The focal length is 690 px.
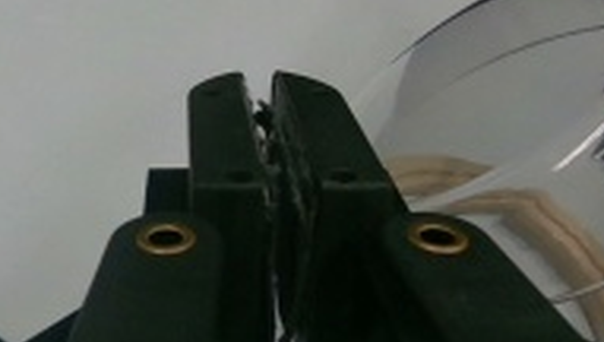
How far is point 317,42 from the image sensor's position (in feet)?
1.178

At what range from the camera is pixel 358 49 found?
0.366 metres

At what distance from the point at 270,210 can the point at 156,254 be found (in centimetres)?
2.2

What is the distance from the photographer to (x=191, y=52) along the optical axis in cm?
32.6

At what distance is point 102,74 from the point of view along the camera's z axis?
0.300 m

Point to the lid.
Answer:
(586, 90)

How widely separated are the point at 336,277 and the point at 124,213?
7.23 inches

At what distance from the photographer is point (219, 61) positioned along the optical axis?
32.8 centimetres

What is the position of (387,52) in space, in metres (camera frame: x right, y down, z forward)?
(0.044, -0.063, 0.369)

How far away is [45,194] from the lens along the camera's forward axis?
251 millimetres

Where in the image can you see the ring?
[570, 251]

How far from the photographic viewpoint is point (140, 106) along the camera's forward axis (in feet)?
0.967

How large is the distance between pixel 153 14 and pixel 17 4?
6.6 centimetres

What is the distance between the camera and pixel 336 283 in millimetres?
88

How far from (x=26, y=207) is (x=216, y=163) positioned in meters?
0.182

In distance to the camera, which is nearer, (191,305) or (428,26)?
(191,305)

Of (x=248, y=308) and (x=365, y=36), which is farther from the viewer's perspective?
(x=365, y=36)

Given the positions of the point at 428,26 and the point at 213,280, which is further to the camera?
the point at 428,26

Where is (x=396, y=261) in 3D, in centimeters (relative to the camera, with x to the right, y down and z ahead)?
(1.0, 0.9, 7.5)
